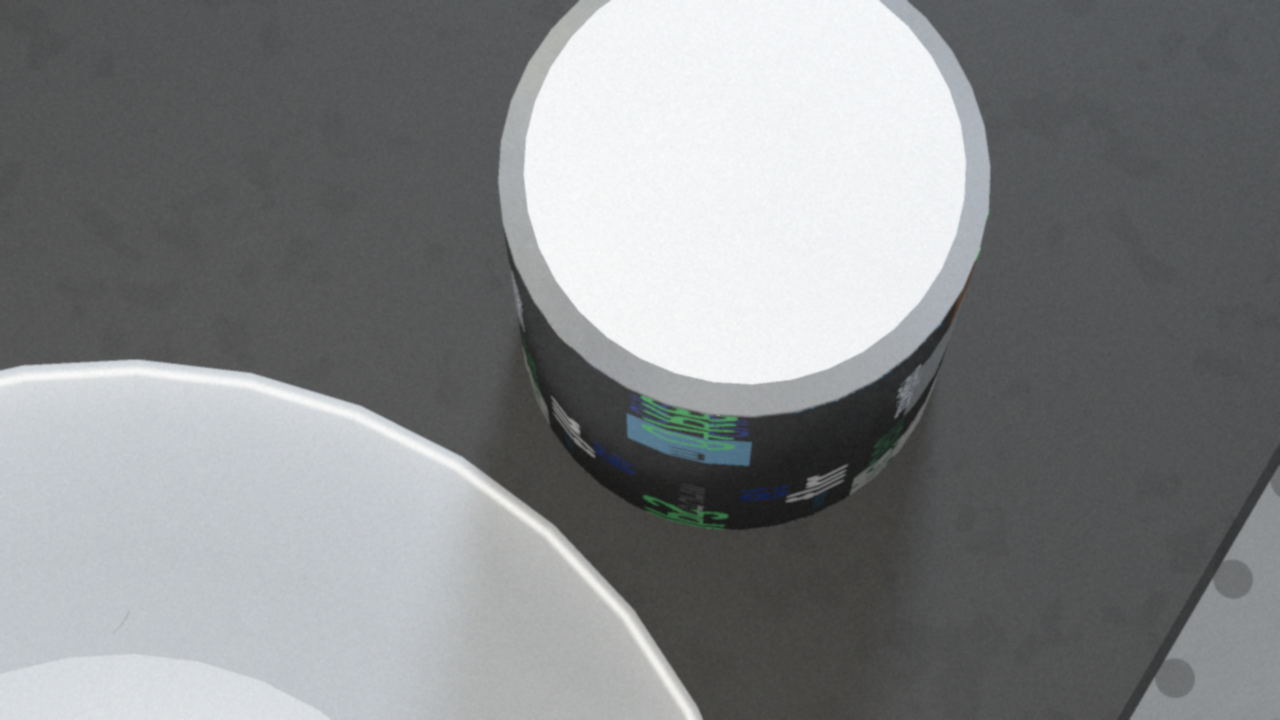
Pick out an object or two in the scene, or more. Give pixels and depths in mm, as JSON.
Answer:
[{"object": "can", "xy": [740, 244], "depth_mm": 574}]

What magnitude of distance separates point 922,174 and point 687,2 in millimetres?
44

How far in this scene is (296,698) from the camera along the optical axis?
666mm

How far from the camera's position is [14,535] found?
664mm

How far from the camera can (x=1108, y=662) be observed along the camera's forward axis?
67.1cm

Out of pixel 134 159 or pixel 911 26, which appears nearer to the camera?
pixel 911 26

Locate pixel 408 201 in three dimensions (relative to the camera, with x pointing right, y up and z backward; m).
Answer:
(-0.041, 0.028, -0.689)

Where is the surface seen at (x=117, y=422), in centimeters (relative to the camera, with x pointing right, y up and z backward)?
(-8.9, -1.1, -66.0)

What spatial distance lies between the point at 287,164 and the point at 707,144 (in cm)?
13.5

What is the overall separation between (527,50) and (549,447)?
7.3cm

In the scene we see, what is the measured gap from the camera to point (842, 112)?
22.75 inches

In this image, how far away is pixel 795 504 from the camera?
65.5cm

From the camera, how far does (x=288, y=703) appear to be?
2.185 ft

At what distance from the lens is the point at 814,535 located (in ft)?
2.217

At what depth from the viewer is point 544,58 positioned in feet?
1.909

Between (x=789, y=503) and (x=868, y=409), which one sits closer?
(x=868, y=409)

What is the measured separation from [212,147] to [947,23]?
134 mm

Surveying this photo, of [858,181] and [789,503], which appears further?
[789,503]
